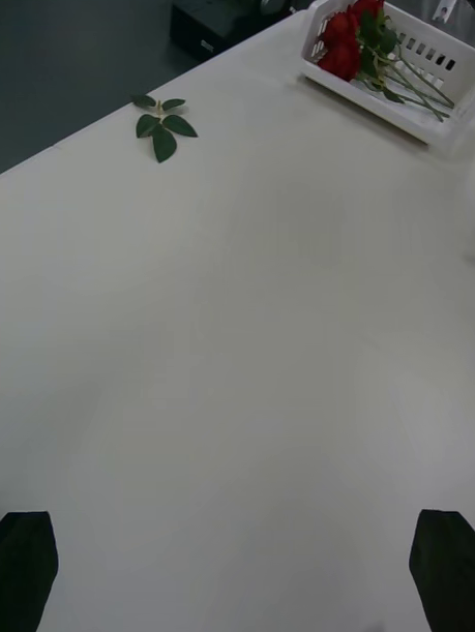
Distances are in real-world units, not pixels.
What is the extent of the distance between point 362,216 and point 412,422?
33.3 centimetres

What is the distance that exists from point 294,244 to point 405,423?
0.273 m

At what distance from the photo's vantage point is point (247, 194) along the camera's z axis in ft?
1.977

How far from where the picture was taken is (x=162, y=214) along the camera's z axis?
1.773 ft

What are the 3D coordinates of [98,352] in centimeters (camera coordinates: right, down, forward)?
(-14.2, 3.7, 41.5)

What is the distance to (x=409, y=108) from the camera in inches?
34.12

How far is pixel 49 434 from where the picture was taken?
1.186ft

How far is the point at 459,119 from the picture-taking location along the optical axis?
76.9 centimetres

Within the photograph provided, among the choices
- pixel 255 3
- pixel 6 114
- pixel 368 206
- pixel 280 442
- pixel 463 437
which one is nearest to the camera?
pixel 280 442

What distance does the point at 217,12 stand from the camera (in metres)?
2.229

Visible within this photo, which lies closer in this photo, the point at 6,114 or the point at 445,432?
the point at 445,432

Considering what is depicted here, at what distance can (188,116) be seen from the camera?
0.673 m

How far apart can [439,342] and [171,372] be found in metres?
0.357

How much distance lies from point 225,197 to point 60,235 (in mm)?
232

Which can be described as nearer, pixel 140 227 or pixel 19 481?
pixel 19 481

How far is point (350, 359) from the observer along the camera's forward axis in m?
0.487

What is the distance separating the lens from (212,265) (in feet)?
1.686

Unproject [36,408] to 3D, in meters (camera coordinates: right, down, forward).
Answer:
(-0.186, 0.085, 0.371)

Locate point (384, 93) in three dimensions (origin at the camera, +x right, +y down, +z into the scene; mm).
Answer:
(316, -480, 874)

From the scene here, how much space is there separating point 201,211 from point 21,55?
2011 mm

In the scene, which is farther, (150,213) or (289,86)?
(289,86)

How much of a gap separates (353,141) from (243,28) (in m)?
1.911

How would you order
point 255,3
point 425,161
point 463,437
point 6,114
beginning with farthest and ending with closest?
point 255,3
point 6,114
point 425,161
point 463,437
